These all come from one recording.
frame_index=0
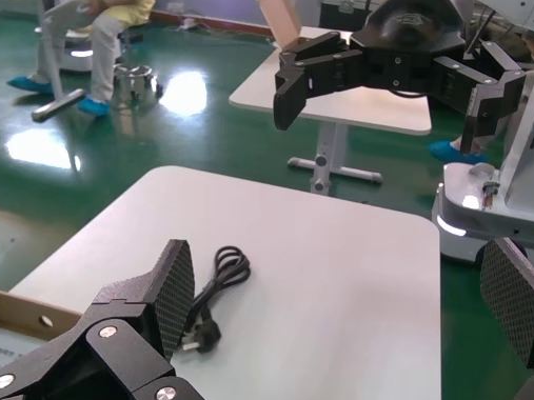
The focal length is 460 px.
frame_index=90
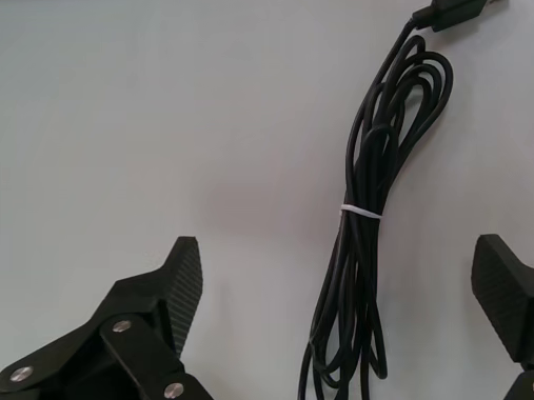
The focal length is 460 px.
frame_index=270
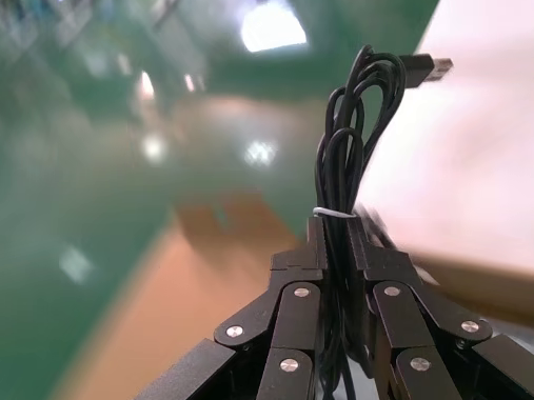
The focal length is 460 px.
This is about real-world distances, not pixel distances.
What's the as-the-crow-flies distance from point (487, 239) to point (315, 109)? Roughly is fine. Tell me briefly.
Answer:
1.7 m
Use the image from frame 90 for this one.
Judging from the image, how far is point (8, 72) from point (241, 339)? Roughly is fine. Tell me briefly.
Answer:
Close to 0.2 m.
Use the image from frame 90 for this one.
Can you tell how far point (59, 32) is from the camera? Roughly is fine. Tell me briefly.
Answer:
Estimated at 0.2 m.
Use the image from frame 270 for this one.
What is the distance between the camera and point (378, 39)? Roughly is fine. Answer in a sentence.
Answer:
I'd say 2.1 m.
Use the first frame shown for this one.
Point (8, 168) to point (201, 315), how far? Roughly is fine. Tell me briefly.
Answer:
Estimated: 2.4 m.
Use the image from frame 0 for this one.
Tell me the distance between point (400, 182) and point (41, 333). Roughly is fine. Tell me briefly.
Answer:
About 2.3 m apart.
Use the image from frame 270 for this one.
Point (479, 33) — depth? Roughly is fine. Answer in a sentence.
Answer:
Its depth is about 0.5 m.
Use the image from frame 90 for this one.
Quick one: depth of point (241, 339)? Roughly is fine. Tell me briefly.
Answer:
About 0.2 m.
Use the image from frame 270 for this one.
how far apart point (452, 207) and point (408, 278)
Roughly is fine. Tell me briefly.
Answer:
Close to 0.3 m.
